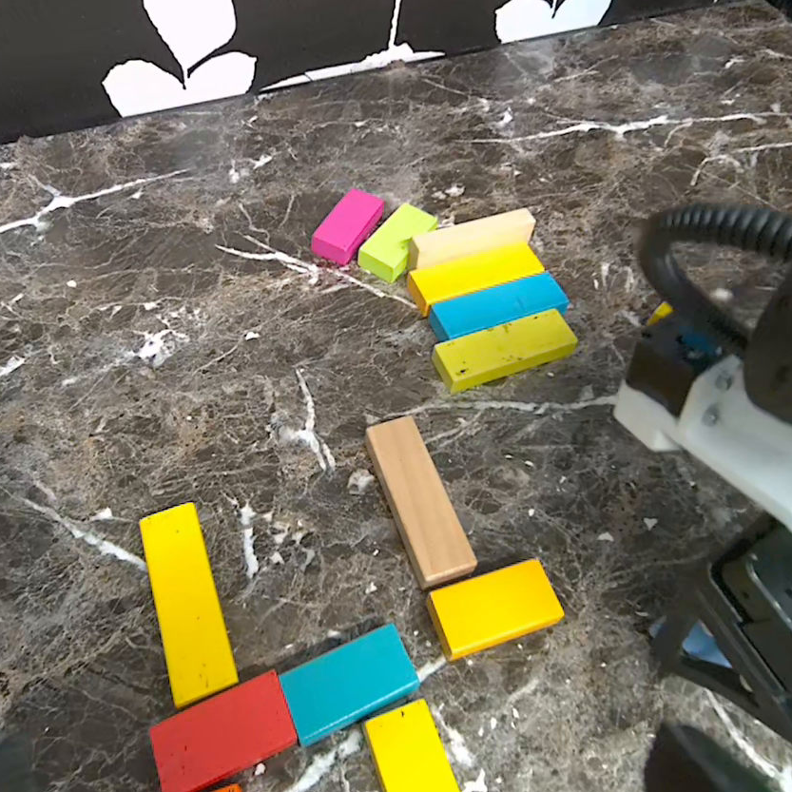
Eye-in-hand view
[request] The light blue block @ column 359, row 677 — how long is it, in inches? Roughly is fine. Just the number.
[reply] 2
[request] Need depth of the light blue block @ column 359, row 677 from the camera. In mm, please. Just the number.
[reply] 292
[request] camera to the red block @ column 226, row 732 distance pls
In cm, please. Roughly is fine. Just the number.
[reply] 28
